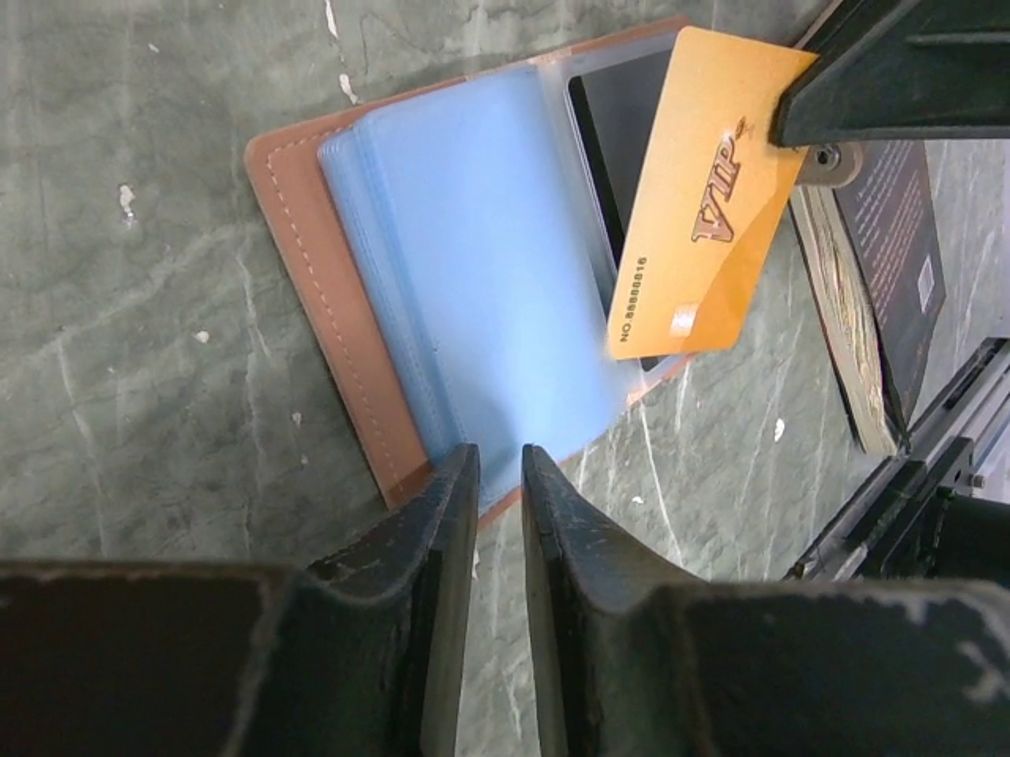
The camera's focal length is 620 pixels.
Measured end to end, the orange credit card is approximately 84 millimeters.
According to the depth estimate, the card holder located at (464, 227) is 139 millimeters from the camera.
